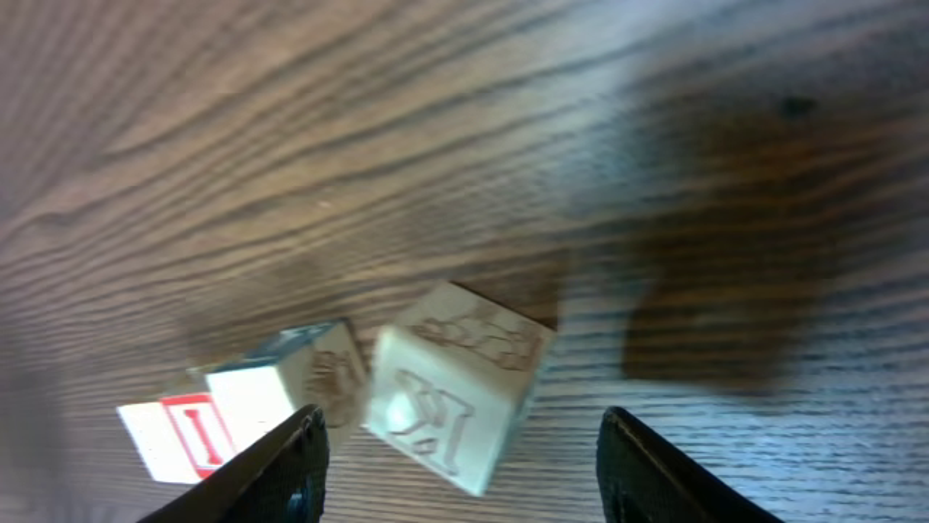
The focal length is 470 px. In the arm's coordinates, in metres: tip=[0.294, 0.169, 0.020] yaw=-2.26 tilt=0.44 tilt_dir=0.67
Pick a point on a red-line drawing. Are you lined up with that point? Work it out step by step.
Red-line drawing: at (430, 436)
Going straight down, the gripper lands at: (459, 432)
Offset right in the picture ≈ -0.006 m
Offset up in the picture ≈ -0.004 m
Picture right, in the arm's axes = (cos(yaw), sin(yaw)) = (cos(-2.26), sin(-2.26)) = (-0.636, -0.772)
Picture up, in the arm's axes = (-sin(yaw), cos(yaw)) = (0.772, -0.636)
Move = offset right · picture right + offset up · picture up = -0.006 · (-0.636, -0.772) + (-0.004) · (0.772, -0.636) = (0.001, 0.007) m
Target = tip + move = (0.294, 0.169) + (0.001, 0.007) = (0.295, 0.176) m
Length of the move = √(0.001² + 0.007²) = 0.007 m
Lined up (within 0.02 m)? 0.007 < 0.02, so yes
